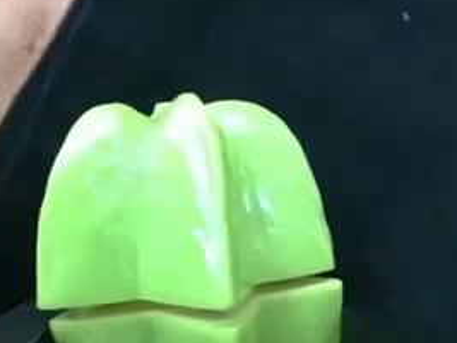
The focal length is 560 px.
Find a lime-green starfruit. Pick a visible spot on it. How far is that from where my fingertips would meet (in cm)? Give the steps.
Where the fingertips would meet: at (205, 316), depth ≈ 11.0 cm
Lime-green starfruit: at (187, 247), depth ≈ 8.5 cm
Ahead = object depth - fingertip depth = 8.5 - 11.0 = -2.5 cm
Right of the fingertips ≈ -0.5 cm
Down from the fingertips ≈ -1.5 cm
Total distance = √(ahead² + right² + down²) = √((-2.5)² + (-0.5)² + (-1.5)²) = 3.0 cm
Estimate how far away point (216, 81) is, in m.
0.116
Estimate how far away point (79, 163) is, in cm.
9.2
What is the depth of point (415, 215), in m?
0.119
